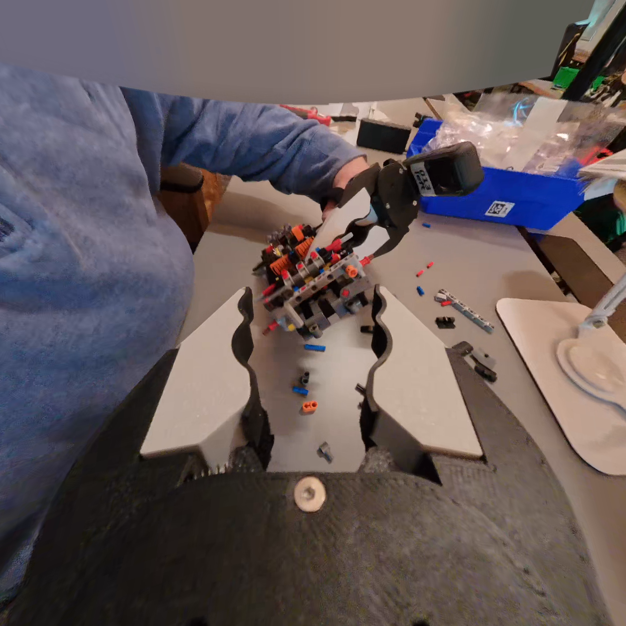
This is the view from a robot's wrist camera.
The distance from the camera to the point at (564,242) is fifty-two centimetres.
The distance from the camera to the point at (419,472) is six centimetres.
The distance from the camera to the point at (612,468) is twenty-six centimetres.
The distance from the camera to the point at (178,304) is twenty-eight centimetres.
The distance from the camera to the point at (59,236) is fifteen centimetres.
